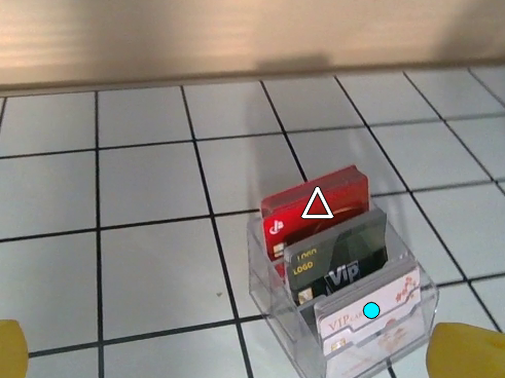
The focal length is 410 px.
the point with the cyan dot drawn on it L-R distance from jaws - right: 9.9 centimetres
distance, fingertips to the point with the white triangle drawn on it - 20.4 centimetres
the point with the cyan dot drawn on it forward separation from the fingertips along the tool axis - 13.9 centimetres
